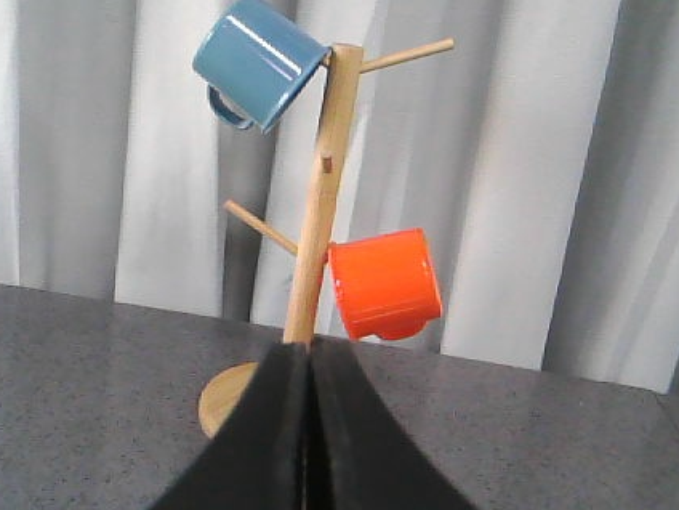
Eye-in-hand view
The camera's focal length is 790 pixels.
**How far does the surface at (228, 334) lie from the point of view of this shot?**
0.717 m

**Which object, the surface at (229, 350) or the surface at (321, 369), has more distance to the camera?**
the surface at (229, 350)

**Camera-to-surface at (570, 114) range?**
0.655 m

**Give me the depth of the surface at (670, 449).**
0.673 m

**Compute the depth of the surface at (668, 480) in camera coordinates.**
0.634 m

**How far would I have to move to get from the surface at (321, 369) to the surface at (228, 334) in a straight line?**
0.618 m

